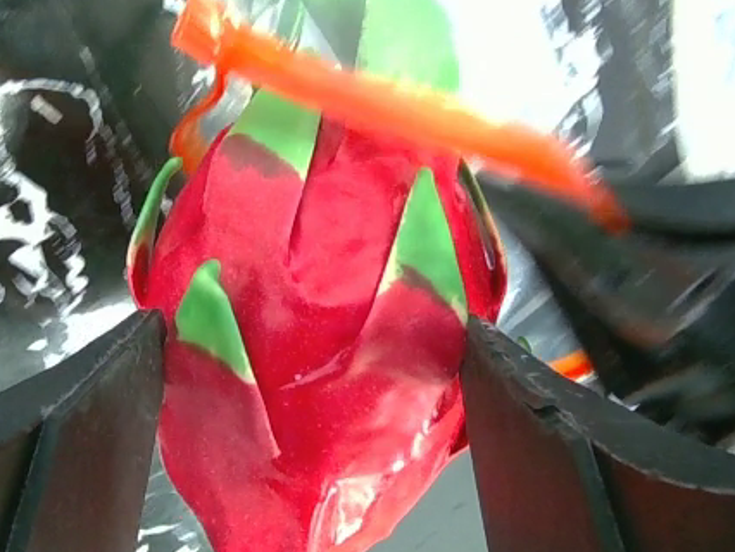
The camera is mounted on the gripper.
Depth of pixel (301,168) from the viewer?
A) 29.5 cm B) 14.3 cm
B

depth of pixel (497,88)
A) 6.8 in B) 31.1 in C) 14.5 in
C

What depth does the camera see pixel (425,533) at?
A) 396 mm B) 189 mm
A

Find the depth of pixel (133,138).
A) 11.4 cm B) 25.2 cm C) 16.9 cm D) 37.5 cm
B

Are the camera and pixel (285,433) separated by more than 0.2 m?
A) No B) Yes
A

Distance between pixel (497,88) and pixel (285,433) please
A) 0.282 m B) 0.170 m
A

